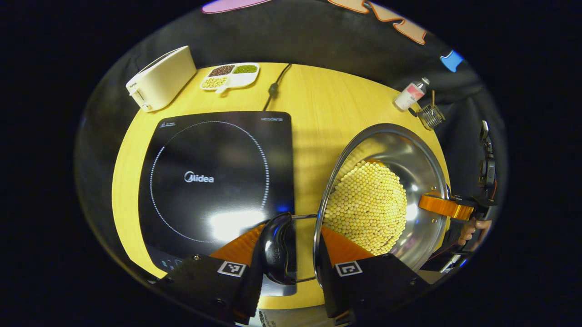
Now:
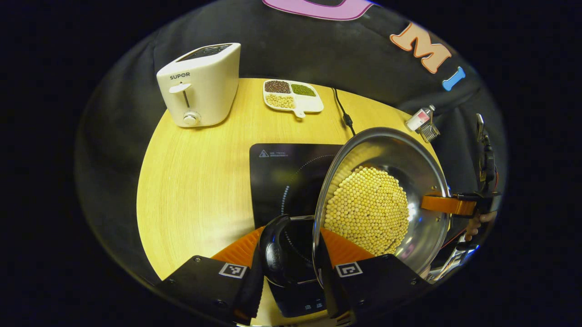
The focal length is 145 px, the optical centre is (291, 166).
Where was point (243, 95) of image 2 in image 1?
[192, 82]
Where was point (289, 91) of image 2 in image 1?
[229, 72]
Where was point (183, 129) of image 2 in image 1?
[147, 113]
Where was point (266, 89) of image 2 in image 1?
[210, 74]
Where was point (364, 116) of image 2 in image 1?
[318, 86]
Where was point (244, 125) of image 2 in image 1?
[179, 106]
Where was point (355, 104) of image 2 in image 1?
[311, 75]
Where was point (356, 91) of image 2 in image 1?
[321, 63]
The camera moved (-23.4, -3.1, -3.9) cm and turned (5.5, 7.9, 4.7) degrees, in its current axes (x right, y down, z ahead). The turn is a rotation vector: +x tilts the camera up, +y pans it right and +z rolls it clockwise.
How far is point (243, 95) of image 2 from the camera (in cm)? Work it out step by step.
Match in image 1: (192, 82)
Lens distortion: too large to triangulate
Depth by eye ≈ 30.4 cm
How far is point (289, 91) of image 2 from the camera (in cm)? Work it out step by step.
Match in image 1: (229, 72)
Lens distortion: too large to triangulate
Depth by eye ≈ 33.9 cm
